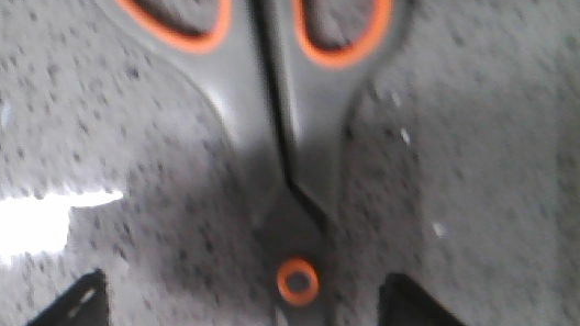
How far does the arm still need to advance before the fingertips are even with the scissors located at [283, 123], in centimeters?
It's 3.4 cm.
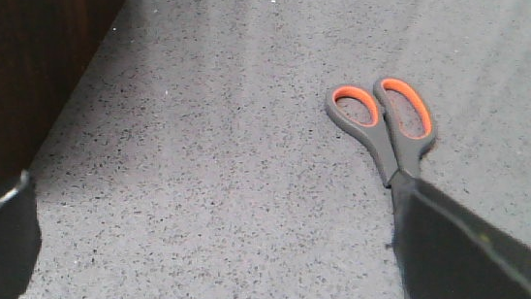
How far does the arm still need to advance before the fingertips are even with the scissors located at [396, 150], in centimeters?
It's 19.2 cm.
